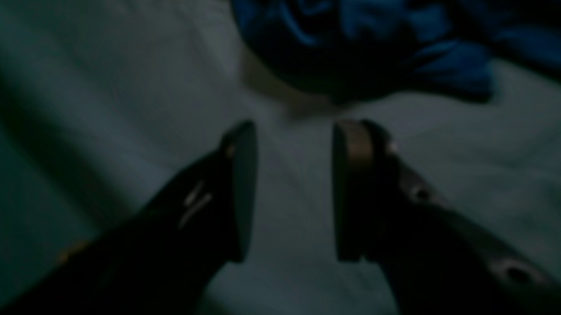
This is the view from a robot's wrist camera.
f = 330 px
Q: From the camera's point of view, which is nearer: point 357,297 or point 489,17?
A: point 357,297
Q: Tell me the distance between point 357,297 and point 89,5. A rough figure will do. Don't use digits.
A: twelve inches
Q: I'd like the distance from the camera to point 332,95. A rough figure will do. Don't use digits.
A: ten inches
Q: How far does the camera sit from point 89,5? A rough figure will do. Don't use digits.
A: eleven inches
